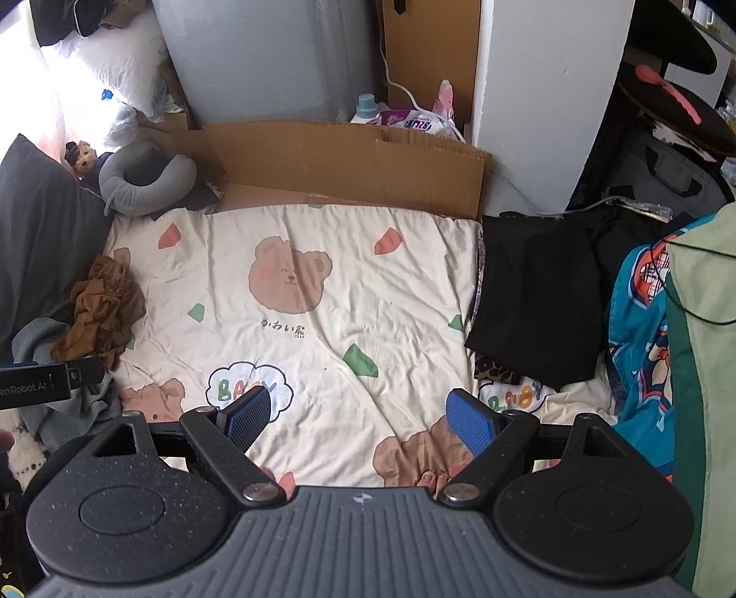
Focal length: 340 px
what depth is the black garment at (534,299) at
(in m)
roughly 0.571 m
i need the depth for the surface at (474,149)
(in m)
roughly 0.623 m
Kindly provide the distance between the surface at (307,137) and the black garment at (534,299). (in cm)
roughly 60.5 cm
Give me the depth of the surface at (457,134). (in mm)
roughly 653 mm
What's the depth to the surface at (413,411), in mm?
roughly 592 mm
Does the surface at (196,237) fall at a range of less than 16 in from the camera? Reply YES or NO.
NO
